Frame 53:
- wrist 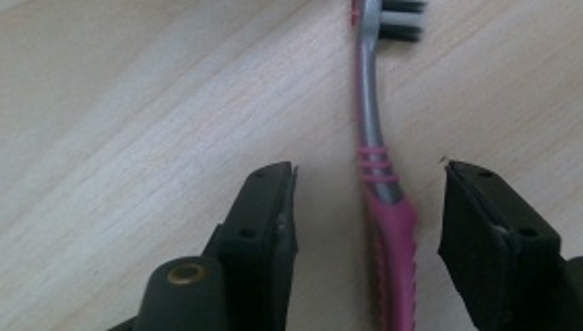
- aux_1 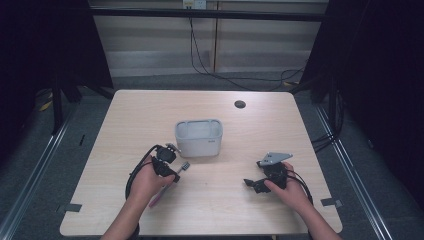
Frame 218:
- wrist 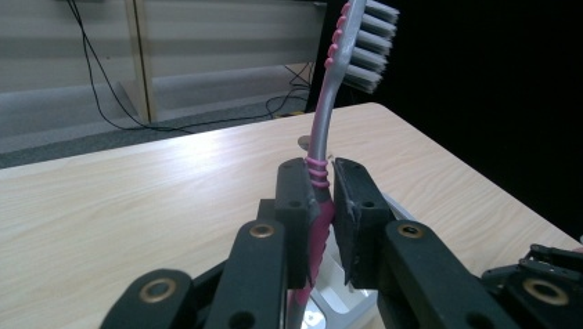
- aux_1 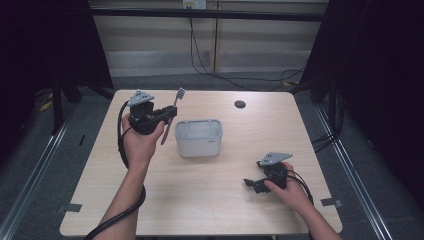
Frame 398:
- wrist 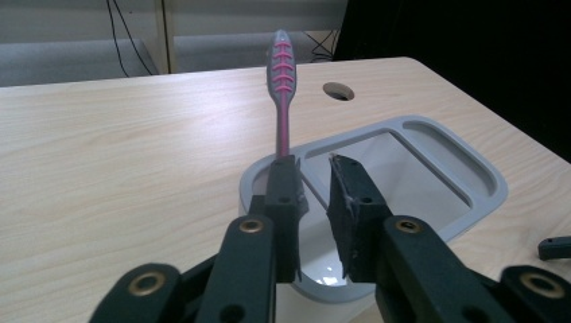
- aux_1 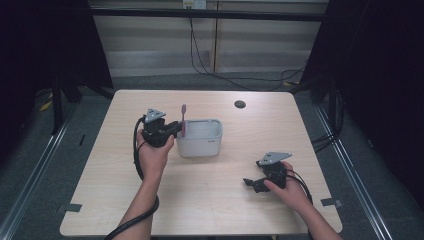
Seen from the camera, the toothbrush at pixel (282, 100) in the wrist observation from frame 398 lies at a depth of 11.0 cm.
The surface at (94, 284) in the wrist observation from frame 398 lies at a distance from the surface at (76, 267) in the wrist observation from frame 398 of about 2.0 cm.
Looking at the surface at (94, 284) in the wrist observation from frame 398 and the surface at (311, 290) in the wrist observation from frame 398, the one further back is the surface at (94, 284) in the wrist observation from frame 398.
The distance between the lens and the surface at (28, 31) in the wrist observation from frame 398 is 106.4 cm.
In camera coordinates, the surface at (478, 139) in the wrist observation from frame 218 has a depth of 96.5 cm.
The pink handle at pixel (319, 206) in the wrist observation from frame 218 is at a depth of 9.7 cm.
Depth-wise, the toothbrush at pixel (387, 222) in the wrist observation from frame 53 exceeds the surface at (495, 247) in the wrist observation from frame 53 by 3.5 cm.
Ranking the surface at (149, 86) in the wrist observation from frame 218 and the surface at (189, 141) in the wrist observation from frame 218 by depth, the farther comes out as the surface at (149, 86) in the wrist observation from frame 218.
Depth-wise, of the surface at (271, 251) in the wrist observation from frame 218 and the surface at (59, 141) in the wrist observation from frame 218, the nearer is the surface at (271, 251) in the wrist observation from frame 218.
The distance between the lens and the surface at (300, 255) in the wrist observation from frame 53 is 11.7 cm.
